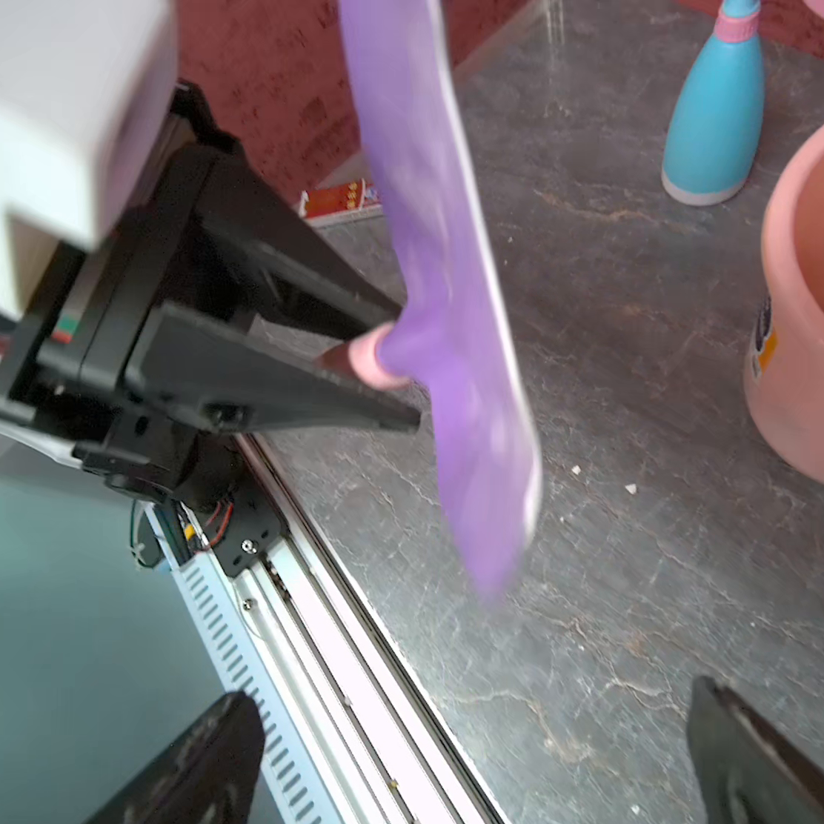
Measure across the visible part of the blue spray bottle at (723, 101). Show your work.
Physical span ≈ 7.0 cm
Endpoints: (681, 92), (762, 110)
Apparent span = sqrt((762 - 681)^2 + (110 - 92)^2) = 83 px
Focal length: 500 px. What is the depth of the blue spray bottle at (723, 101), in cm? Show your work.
Depth = focal length * physical span / apparent span = 500 * 7.0 / 83 = 42.2 cm
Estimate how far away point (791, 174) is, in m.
0.28
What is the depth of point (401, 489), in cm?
47.8
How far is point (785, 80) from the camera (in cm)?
54.0
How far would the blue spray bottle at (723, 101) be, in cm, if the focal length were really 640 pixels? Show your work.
Depth = focal length * physical span / apparent span = 640 * 7.0 / 83 = 54.0 cm
